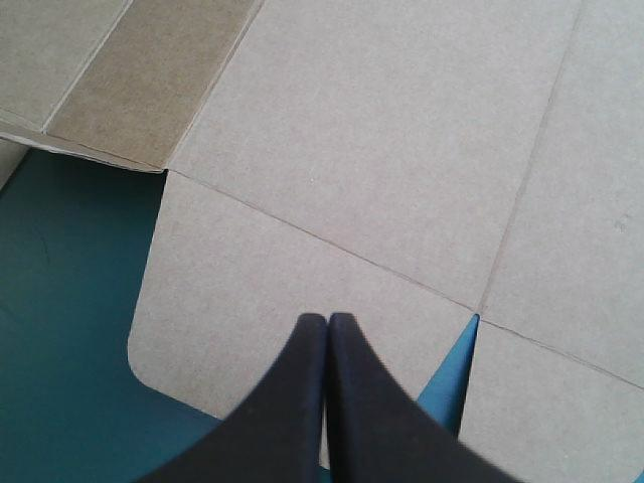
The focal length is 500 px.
Seen from the camera, the point at 323,356 lies at a depth of ten centimetres.
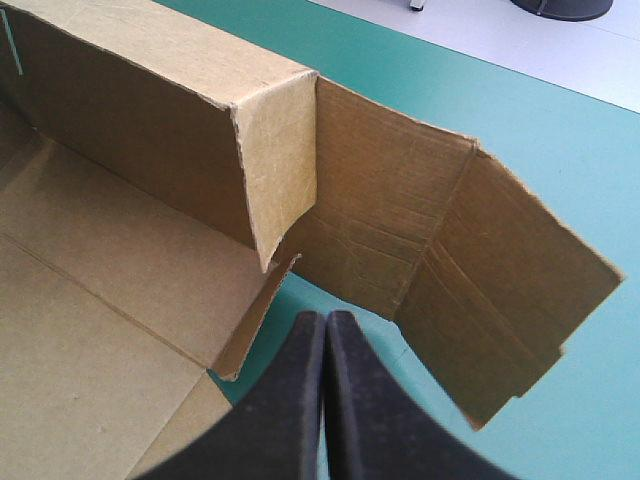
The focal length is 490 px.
Seen from the camera, the point at 343,321 lies at a depth of eleven centimetres.
